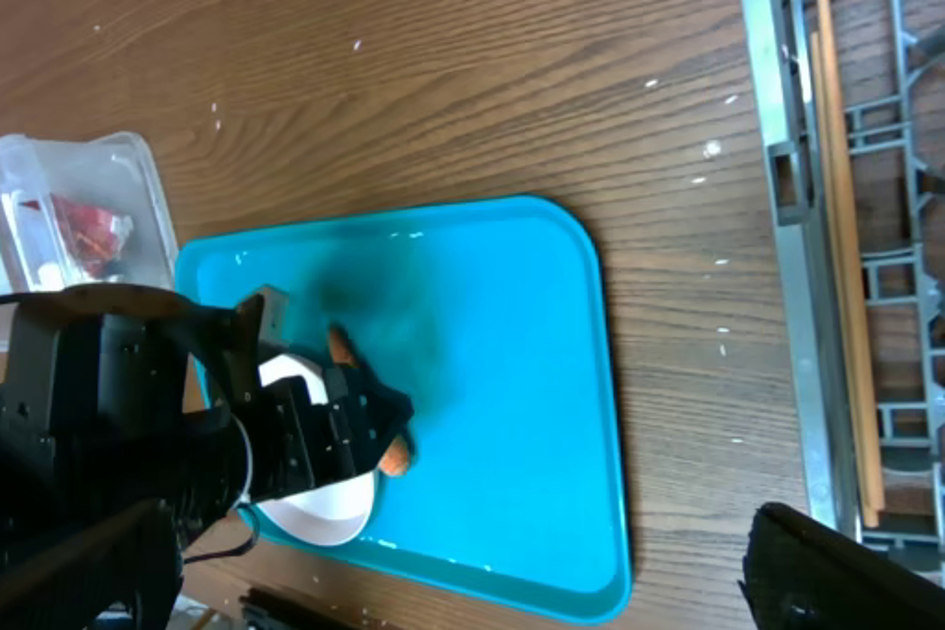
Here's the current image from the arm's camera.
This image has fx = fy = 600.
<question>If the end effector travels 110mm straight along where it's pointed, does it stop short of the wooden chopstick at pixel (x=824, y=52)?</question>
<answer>yes</answer>
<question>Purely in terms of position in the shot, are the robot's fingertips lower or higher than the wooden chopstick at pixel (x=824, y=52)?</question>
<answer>The robot's fingertips are lower in the shot.</answer>
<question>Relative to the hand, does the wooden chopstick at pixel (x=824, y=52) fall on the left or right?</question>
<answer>For the wooden chopstick at pixel (x=824, y=52), it's right.</answer>
